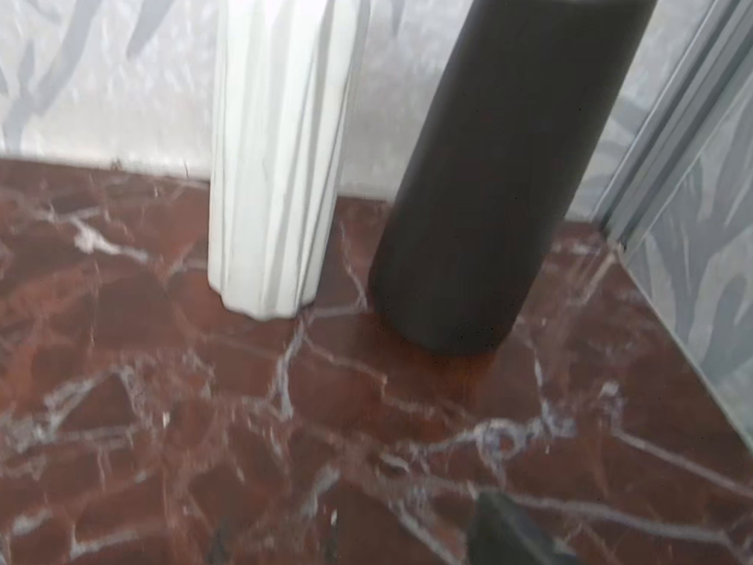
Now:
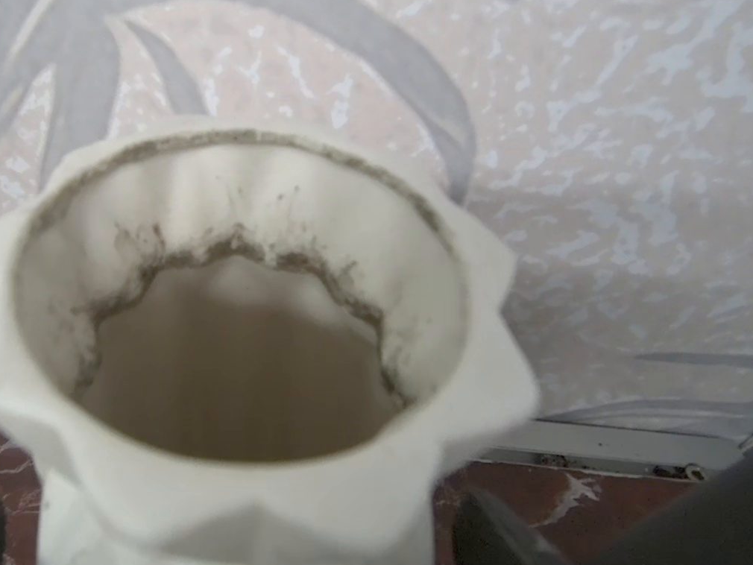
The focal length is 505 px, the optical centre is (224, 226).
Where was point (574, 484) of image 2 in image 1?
hidden
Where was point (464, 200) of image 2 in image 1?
[401, 21]
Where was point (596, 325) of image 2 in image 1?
hidden
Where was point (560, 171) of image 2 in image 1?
out of view
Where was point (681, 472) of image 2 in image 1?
hidden
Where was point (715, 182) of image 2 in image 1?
hidden
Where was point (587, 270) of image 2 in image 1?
hidden
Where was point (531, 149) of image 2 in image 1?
out of view
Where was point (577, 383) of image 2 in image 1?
hidden
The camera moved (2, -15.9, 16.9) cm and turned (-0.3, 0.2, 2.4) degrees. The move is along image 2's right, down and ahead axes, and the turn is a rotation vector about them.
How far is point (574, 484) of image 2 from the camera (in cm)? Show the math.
Match in image 1: hidden, so can't triangulate
Depth by eye: about 28.7 cm
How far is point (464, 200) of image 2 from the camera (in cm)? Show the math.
Match in image 1: (401, 21)
Lens distortion: small, but non-square pixels can throw off triangulation
Depth by eye: about 25.3 cm
